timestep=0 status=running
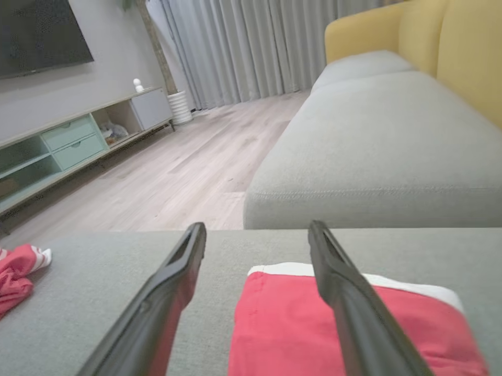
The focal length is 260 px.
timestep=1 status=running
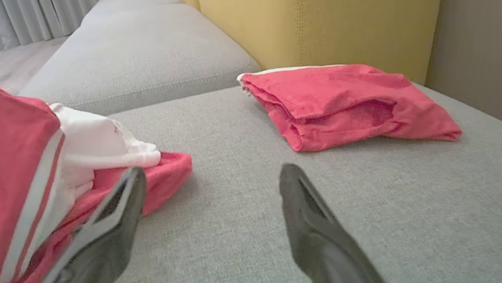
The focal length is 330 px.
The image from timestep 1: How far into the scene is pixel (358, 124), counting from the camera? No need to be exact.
around 0.3 m
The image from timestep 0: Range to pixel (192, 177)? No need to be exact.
around 1.7 m
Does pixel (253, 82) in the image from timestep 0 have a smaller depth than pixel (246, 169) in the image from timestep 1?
no
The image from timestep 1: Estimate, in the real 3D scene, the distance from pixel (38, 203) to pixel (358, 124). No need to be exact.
around 0.3 m
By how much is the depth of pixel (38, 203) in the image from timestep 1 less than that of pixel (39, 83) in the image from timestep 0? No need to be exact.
1.9 m
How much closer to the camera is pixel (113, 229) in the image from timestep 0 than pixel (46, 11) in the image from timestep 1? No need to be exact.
1.8 m
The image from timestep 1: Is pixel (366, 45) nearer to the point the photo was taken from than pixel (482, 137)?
no
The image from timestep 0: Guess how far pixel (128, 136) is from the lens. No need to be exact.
around 2.6 m
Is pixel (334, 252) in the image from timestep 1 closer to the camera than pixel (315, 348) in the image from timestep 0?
yes
